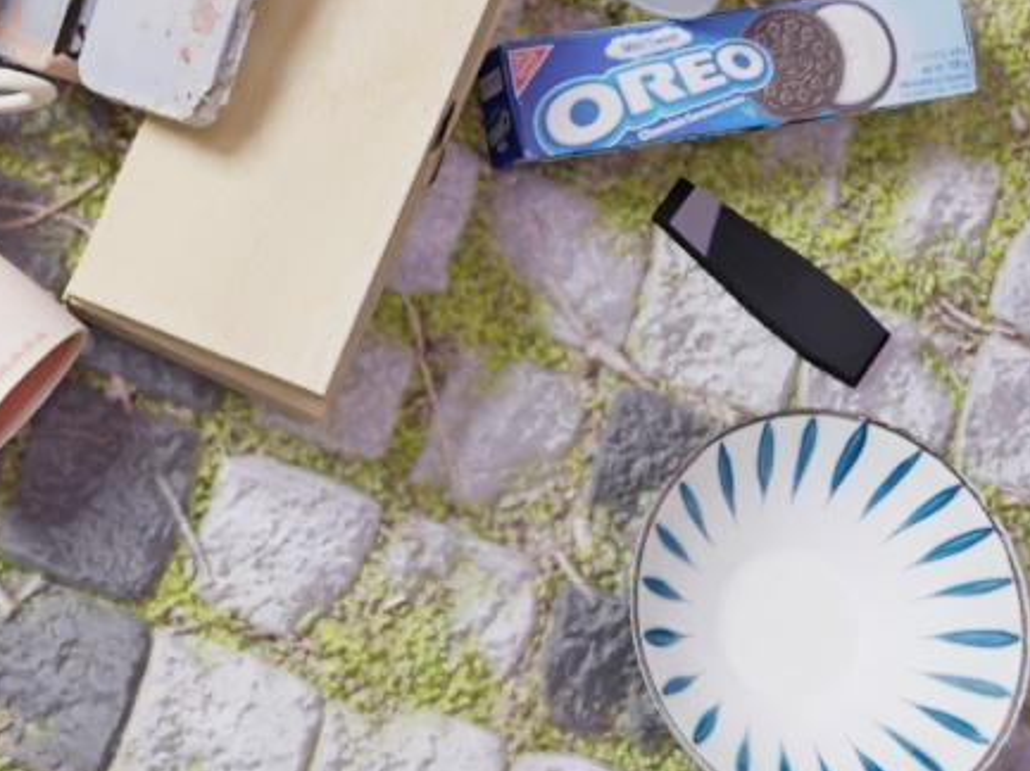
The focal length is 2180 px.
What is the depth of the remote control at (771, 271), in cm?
102.5
